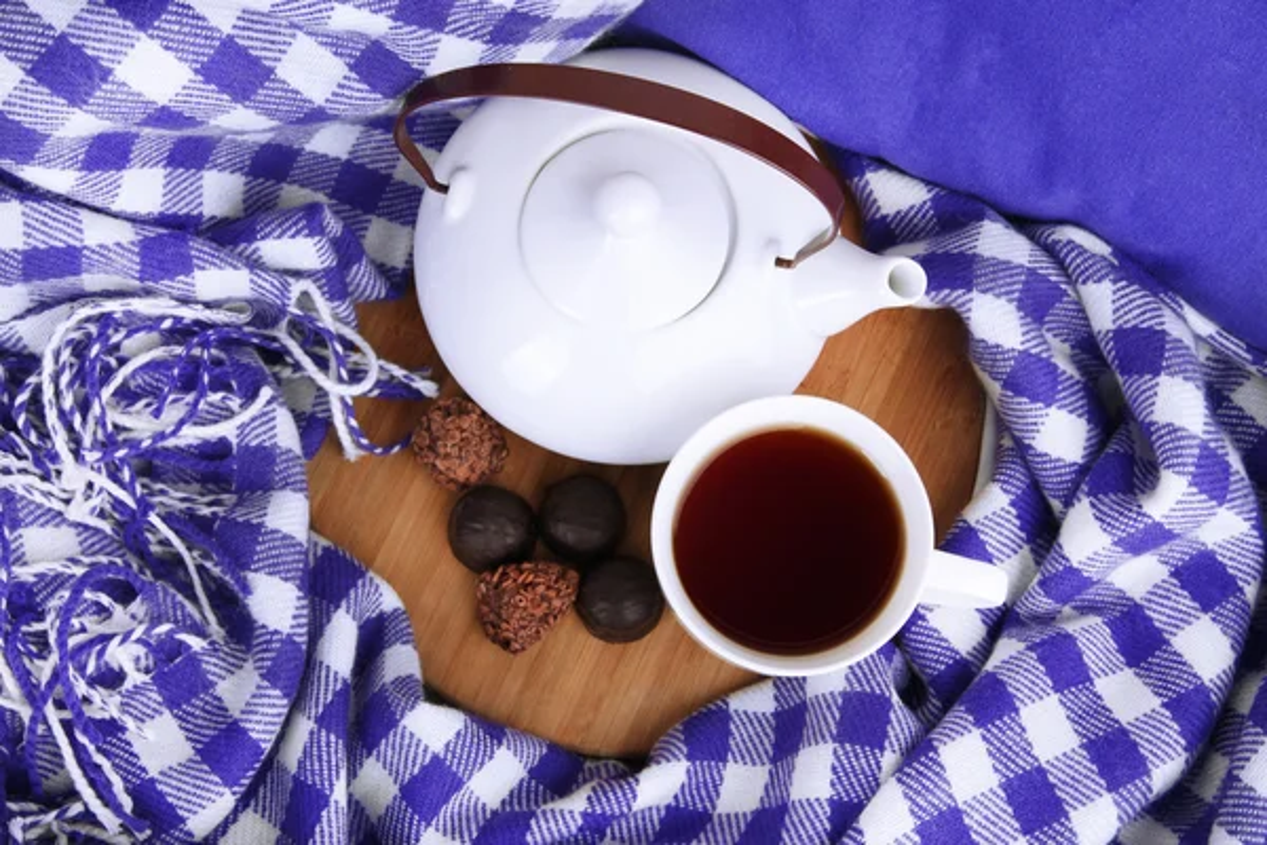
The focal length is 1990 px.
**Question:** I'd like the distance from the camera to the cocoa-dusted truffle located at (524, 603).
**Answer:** 674 millimeters

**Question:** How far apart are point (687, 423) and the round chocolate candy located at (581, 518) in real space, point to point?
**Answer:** 56 millimeters

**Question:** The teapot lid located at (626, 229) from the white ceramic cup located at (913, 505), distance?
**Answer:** 139 millimeters

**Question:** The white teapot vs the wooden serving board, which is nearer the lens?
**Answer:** the white teapot

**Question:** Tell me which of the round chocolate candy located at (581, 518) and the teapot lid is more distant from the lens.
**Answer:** the round chocolate candy

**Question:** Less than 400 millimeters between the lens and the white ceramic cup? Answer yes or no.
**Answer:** no

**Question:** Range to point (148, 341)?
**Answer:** 696 millimeters

